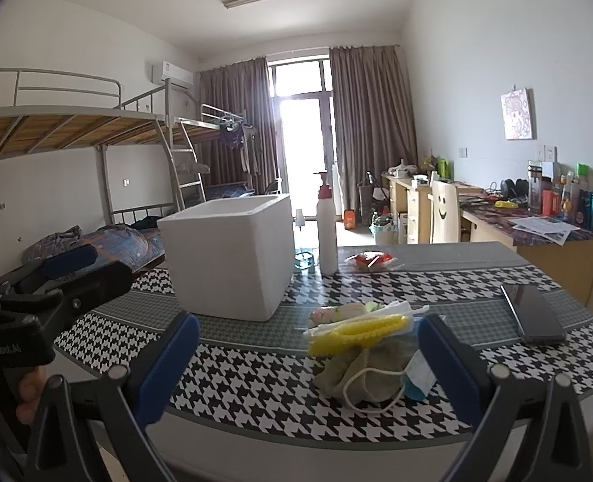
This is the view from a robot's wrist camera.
How far does pixel x=177, y=131 lie from the point of view of this shot in feet? Tell me briefly.
=> It's about 7.1 feet away.
How far does pixel x=423, y=56 lie from the point of view of this shot in feet? Tell me briefly.
=> It's about 7.5 feet away.
How far does pixel x=322, y=194 lie from the point of view of this shot in feet? Tell me briefly.
=> It's about 1.6 feet away.
How far does pixel x=419, y=87 lie from the point of view of this shot in feet? Tell me briefly.
=> It's about 9.0 feet away.
How far does pixel x=480, y=378 lie from the point of view of this shot in feet? Tell me briefly.
=> It's about 0.2 feet away.
How far does pixel x=416, y=69 lie from the point of view of this shot in feet? Tell me briefly.
=> It's about 8.8 feet away.
In this image, is pixel x=349, y=140 over 5.9 feet away from the camera? (yes/no)
=> Yes
Not the pixel distance, the real one: how far is pixel x=419, y=87 from pixel x=177, y=131 in feet? Tell me briefly.
=> Around 9.6 feet, point to point.
